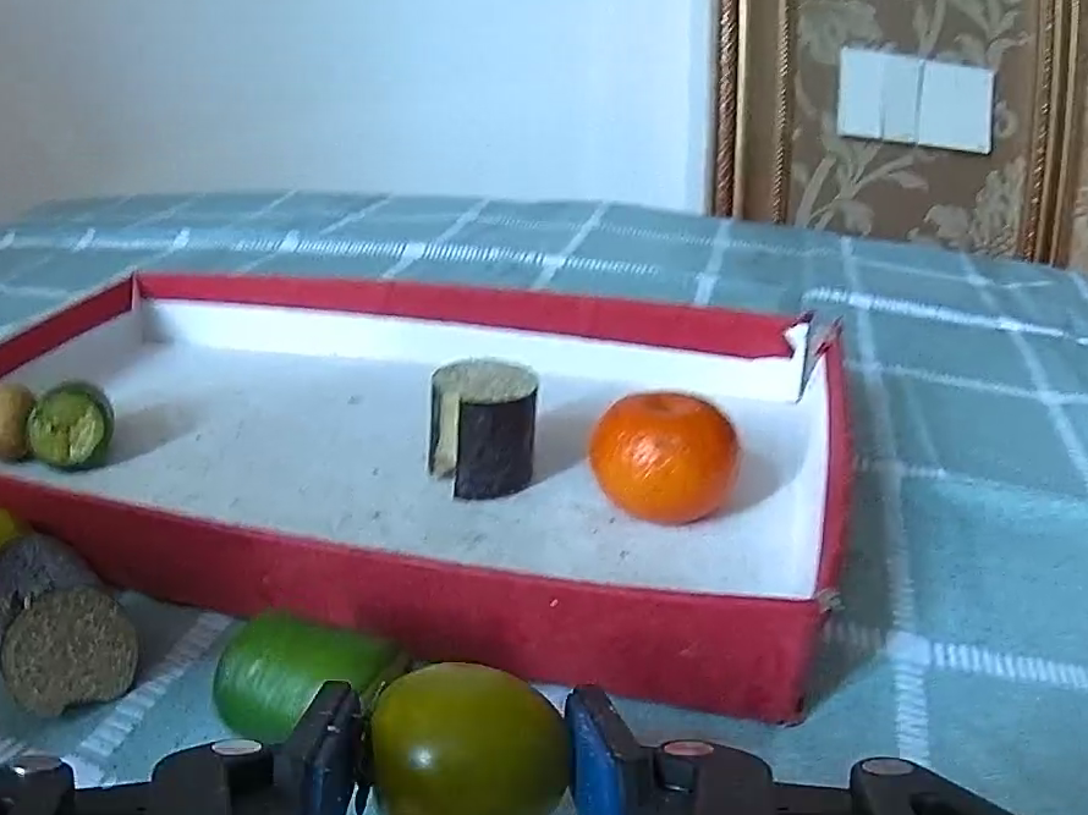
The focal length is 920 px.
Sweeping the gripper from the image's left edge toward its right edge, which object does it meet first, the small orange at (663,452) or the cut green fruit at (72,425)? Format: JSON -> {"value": "the cut green fruit"}
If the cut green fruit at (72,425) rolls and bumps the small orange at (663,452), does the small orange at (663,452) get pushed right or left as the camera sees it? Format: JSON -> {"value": "right"}
